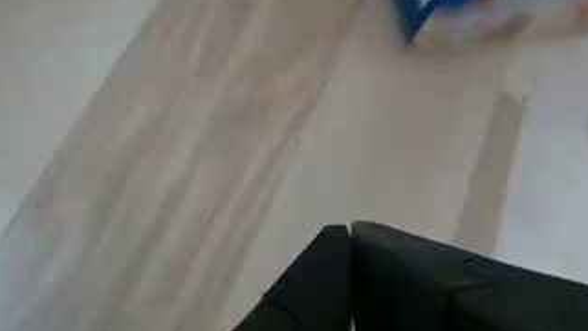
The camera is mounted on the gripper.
The camera's distance to the surface at column 96, row 286 comes out to 0.128 m.
The depth of the surface at column 275, row 132 is 0.149 m.
Between the surface at column 457, row 96 and the surface at column 116, row 158, the lens is nearest to the surface at column 116, row 158.
The estimated depth of the surface at column 326, row 81 from the camera is 0.159 m.
The camera sees the surface at column 308, row 284 at a depth of 0.076 m.
The camera's distance to the surface at column 522, row 286 comes out to 0.066 m.
